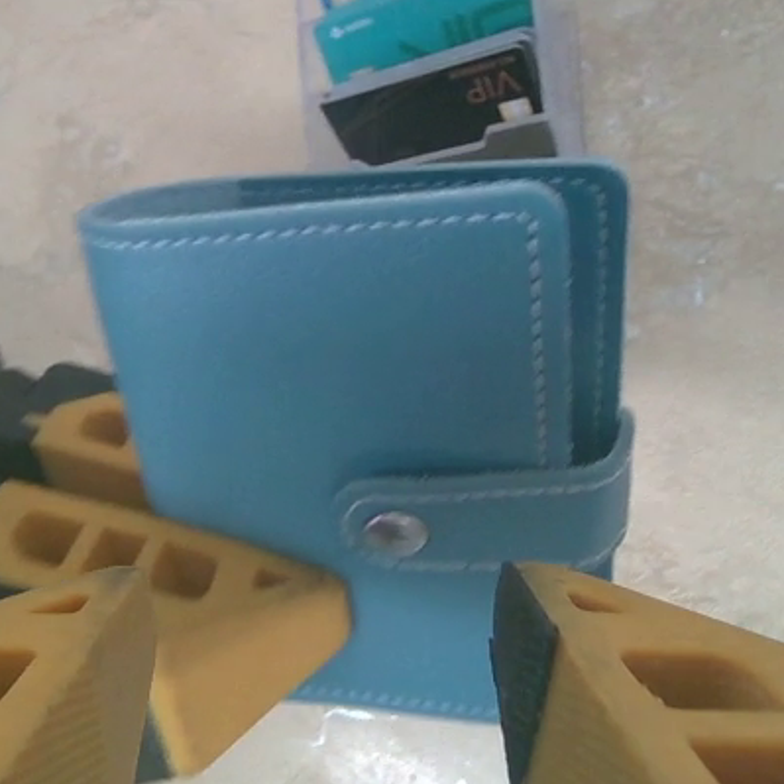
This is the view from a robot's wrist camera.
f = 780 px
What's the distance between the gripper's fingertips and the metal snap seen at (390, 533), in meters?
0.029 meters
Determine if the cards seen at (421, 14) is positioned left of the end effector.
no
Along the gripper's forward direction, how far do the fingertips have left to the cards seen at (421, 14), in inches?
10.2 inches
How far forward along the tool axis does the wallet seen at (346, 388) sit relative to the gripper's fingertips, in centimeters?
2.9 centimeters
